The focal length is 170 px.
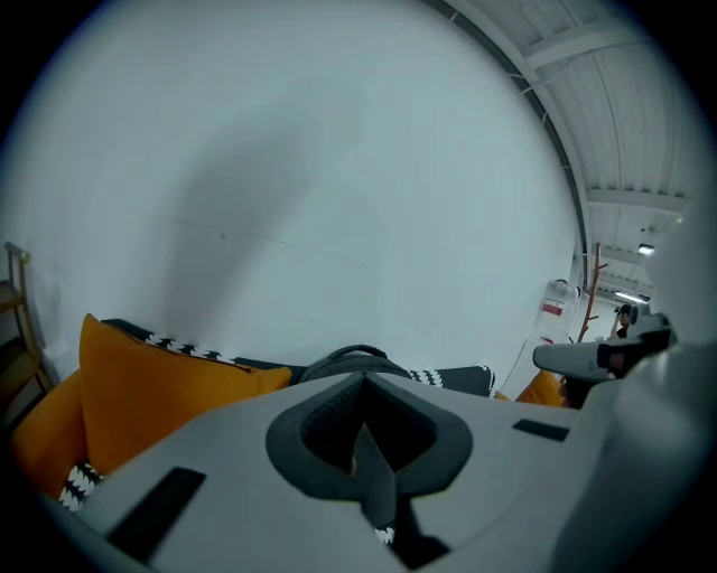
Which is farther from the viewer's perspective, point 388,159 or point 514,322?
point 514,322

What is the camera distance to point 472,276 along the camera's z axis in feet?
1.87

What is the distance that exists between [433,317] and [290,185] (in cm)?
56.2

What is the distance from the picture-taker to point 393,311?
1.593 ft

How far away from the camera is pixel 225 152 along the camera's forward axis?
0.27 m

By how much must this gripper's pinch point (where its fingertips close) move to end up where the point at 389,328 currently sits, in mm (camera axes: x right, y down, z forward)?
(77, 68, 383)

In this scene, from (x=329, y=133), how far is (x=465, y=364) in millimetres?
993

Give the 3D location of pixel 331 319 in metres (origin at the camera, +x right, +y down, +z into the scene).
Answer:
(-0.077, 0.082, 0.430)

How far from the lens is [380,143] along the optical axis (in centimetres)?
37.2

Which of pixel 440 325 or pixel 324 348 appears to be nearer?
pixel 324 348

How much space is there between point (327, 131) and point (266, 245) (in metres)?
0.32

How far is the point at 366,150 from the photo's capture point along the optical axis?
0.37m

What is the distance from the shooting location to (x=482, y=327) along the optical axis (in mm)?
664

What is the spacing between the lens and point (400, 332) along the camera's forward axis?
1.671 ft

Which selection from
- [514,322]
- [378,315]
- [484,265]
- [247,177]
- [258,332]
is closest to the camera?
[247,177]

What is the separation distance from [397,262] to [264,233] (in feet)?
1.11

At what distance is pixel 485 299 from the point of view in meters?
0.63

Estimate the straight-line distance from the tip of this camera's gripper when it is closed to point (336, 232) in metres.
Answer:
0.34

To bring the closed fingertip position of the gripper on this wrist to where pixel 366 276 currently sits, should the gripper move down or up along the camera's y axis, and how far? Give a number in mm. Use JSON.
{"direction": "up", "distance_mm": 82}

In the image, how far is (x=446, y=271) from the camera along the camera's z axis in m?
0.52

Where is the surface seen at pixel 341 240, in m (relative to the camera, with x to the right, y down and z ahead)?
(-0.048, -0.116, 0.399)

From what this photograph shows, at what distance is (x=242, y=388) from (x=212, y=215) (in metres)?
0.38

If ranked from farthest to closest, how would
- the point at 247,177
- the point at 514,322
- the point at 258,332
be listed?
the point at 514,322 > the point at 258,332 > the point at 247,177

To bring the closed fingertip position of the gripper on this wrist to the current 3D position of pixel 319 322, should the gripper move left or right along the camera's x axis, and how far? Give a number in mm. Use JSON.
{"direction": "left", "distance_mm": 113}

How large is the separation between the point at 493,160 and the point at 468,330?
752 millimetres

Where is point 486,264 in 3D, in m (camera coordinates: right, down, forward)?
(0.510, -0.095, 0.592)
